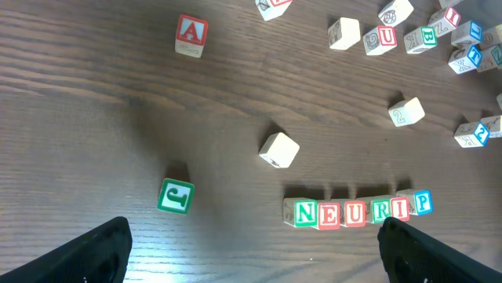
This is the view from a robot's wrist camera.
Input: How far are the tips of the gripper jaws from the green cube at x=176, y=192?
A) 170 mm B) 338 mm
Output: A
Input: Under 500 mm from my fingertips to the pale-sided cube at x=343, y=31?
A) Yes B) No
Output: A
